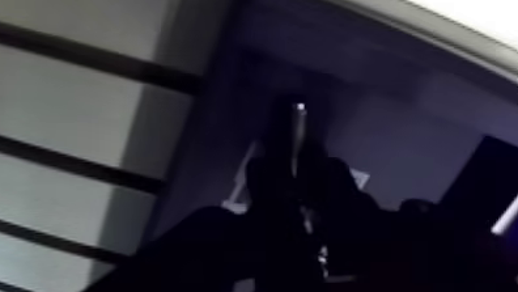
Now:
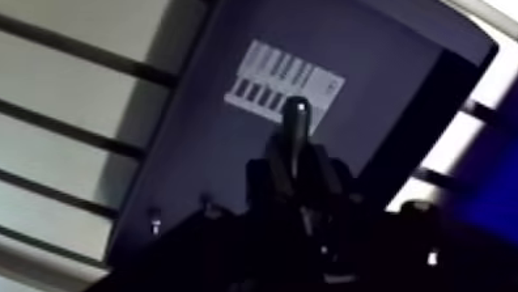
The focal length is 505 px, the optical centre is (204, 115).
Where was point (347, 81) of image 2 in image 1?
[372, 177]
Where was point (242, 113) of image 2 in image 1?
hidden
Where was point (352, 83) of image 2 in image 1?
[378, 176]
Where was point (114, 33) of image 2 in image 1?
[79, 137]
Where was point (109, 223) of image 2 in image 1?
out of view
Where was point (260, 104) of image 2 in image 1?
hidden
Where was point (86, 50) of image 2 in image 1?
[51, 154]
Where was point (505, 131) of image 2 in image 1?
out of view
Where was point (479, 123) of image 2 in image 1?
out of view
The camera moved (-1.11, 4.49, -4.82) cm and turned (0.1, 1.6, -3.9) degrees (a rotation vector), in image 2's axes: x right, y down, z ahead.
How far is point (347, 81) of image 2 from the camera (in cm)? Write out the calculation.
In image 1: (372, 177)
Lens distortion: too large to triangulate
Depth by eye: about 23.9 cm
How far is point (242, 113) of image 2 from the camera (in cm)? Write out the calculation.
In image 1: hidden, so can't triangulate
Depth by eye: about 25.1 cm
